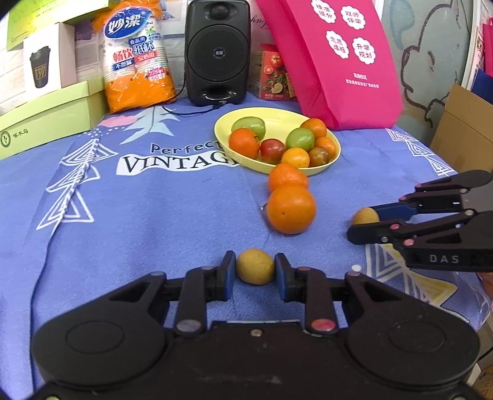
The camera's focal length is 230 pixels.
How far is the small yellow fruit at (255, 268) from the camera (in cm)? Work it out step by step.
Real size ≈ 2.4 cm
Endpoints: (255, 248), (255, 285)
Size in the image = 285 - 248 = 37 px
Depth = focal length * real size / size in the image = 230 * 2.4 / 37 = 14.9 cm
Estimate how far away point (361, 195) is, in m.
0.256
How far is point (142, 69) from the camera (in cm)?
36.1
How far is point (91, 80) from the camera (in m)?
0.290
